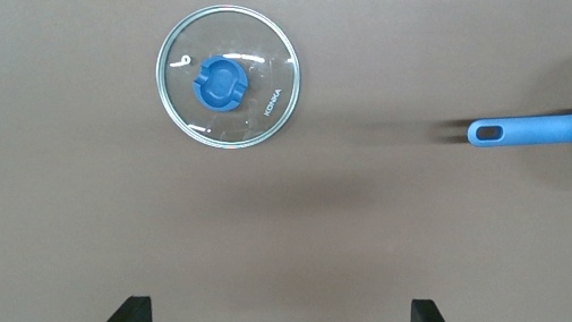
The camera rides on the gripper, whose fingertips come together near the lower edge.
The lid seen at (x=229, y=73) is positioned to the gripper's left.
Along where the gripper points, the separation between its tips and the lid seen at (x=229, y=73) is 0.334 m.
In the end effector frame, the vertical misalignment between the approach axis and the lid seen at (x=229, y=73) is 0.109 m up.
